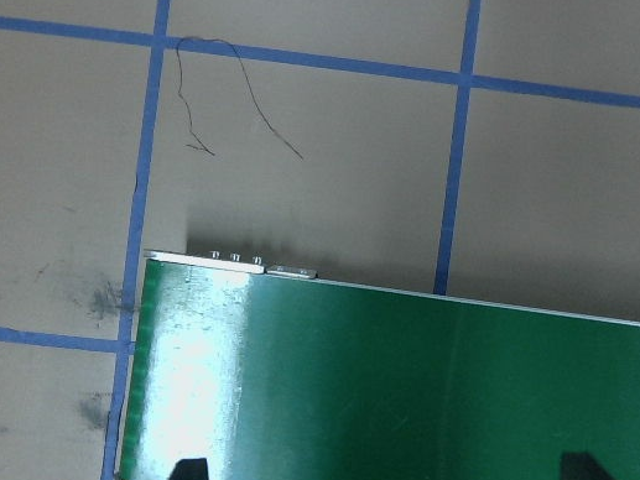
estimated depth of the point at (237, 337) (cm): 38
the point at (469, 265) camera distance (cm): 45
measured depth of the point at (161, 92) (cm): 46
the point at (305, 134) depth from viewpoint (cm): 45
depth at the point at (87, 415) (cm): 45
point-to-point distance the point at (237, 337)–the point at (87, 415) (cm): 16
